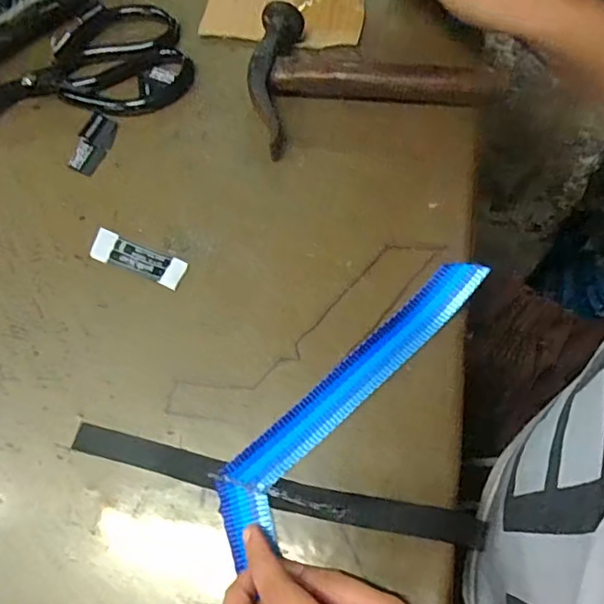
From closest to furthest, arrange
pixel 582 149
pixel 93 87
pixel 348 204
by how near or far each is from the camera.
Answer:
pixel 348 204, pixel 93 87, pixel 582 149

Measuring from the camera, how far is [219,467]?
1.015 ft

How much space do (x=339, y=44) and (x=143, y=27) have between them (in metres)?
0.156

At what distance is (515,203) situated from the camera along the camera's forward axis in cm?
78.3

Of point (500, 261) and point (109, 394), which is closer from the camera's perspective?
point (109, 394)

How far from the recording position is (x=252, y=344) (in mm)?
341

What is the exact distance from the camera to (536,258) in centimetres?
86.5

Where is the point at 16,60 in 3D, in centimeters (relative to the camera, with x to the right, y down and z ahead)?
(-22.1, -18.7, 43.3)

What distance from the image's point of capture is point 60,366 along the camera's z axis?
0.339 meters

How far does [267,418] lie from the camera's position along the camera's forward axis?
1.054ft

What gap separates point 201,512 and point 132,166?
0.790 feet

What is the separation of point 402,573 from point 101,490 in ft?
0.544

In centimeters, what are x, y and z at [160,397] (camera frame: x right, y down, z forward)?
(-8.3, 5.6, 33.0)

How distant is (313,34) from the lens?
44.0cm

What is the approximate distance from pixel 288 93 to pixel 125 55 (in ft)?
0.441

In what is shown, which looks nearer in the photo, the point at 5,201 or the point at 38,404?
the point at 38,404

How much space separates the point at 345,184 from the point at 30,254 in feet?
0.711

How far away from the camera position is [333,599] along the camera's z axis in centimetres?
26.0

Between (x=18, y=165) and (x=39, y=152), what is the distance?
0.017 metres

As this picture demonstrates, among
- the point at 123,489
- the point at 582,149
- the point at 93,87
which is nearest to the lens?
the point at 123,489

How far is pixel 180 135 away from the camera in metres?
0.415

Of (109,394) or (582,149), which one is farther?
(582,149)

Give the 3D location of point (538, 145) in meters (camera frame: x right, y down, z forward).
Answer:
(0.282, -0.187, 0.668)
